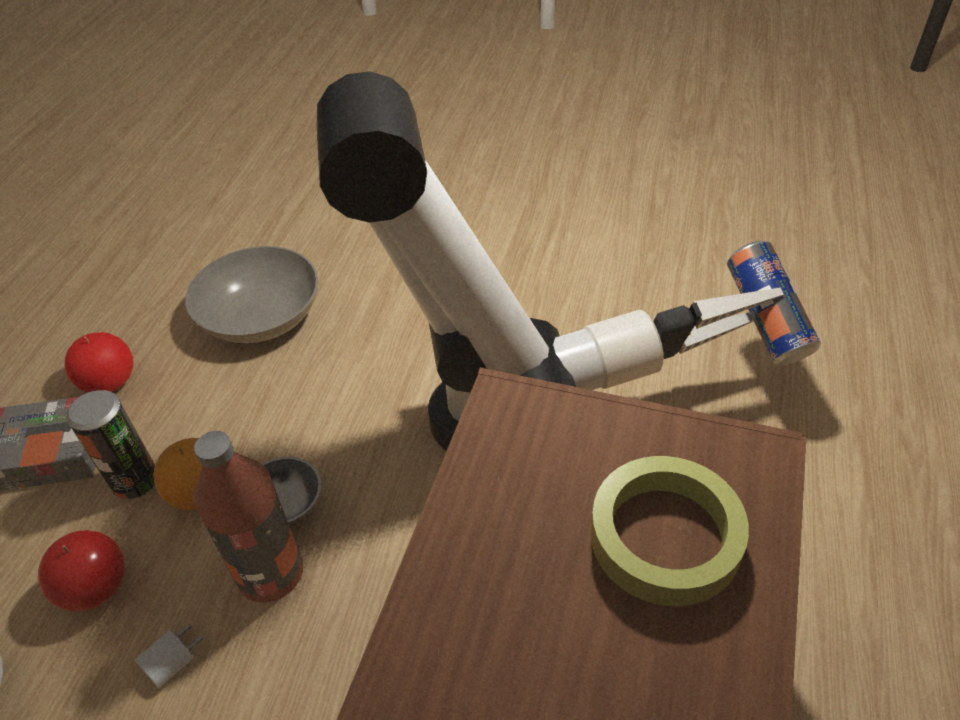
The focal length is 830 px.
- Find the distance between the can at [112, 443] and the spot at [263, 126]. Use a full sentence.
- Taking depth into account, the can at [112, 443] and the spot at [263, 126] are 77.9 centimeters apart.
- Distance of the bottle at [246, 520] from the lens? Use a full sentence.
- The camera is separated from the bottle at [246, 520] by 73.5 centimeters.
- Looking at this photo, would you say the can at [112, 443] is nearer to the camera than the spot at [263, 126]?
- Yes.
